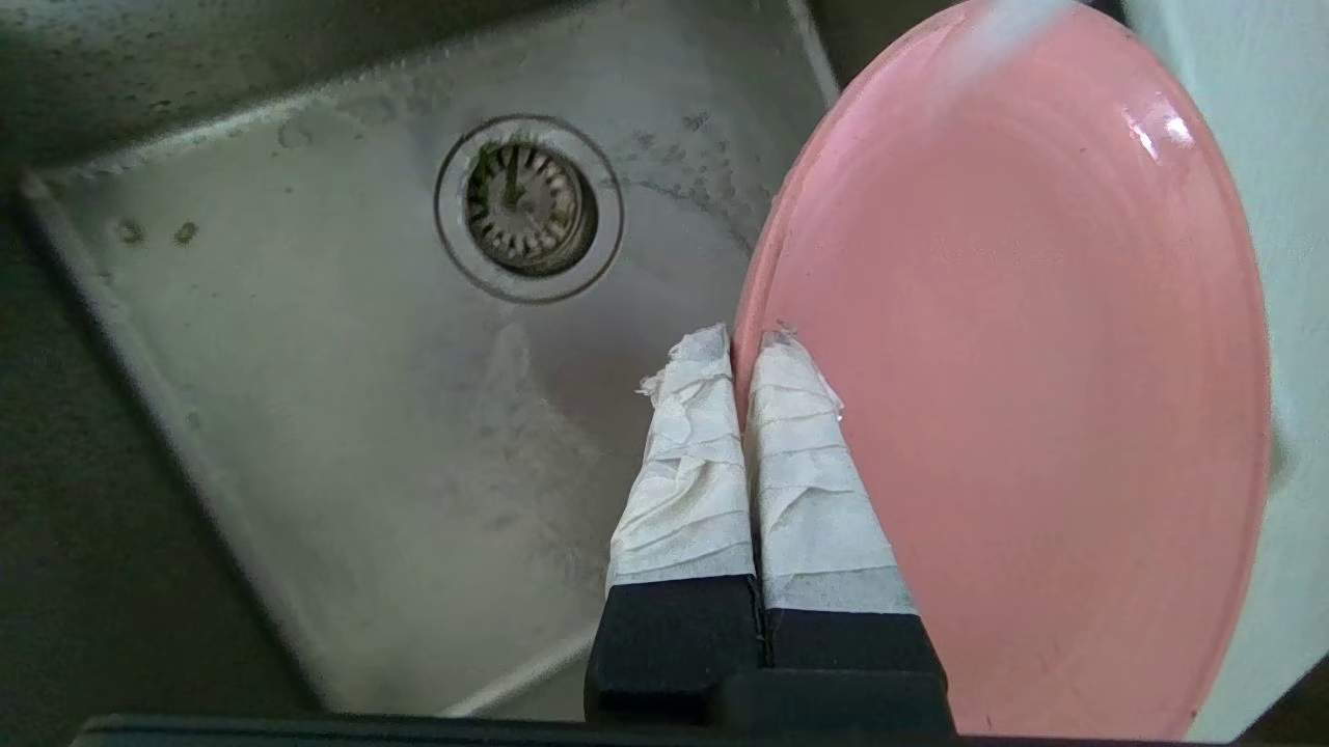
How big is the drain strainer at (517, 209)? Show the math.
Actual span ≈ 11.7 cm
Endpoints: (436, 209), (621, 209)
Span in pixels = 621 − 436 = 185 px
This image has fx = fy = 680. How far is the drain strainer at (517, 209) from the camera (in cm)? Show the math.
Depth = focal length × actual span ÷ span in pixels = 680 × 11.7 ÷ 185 = 43.0 cm
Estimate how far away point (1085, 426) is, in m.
0.19
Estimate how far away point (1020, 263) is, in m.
0.18
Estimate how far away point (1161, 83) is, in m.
0.17
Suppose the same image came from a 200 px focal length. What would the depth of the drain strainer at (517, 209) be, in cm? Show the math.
Depth = focal length × actual span ÷ span in pixels = 200 × 11.7 ÷ 185 = 12.6 cm
